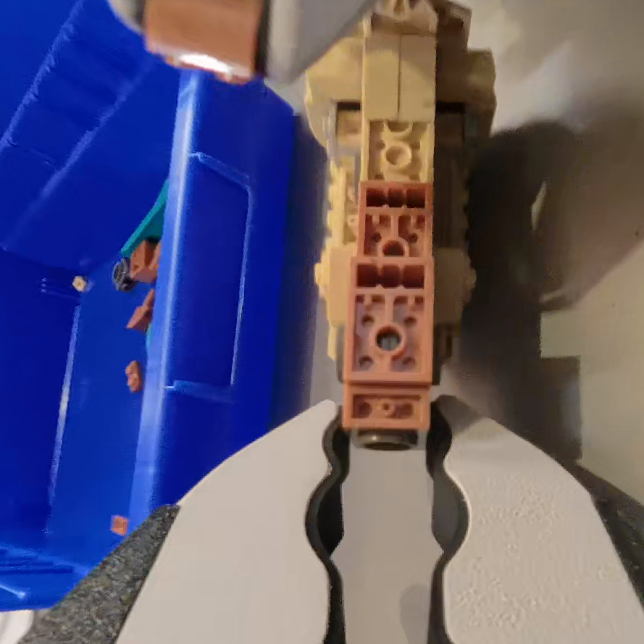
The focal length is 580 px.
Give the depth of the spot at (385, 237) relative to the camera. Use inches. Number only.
4.7

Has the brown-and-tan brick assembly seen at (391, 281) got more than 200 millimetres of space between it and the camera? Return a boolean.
False

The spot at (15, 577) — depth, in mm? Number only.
183

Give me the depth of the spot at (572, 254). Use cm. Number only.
14.1

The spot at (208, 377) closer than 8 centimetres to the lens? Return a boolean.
False

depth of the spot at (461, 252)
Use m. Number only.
0.129

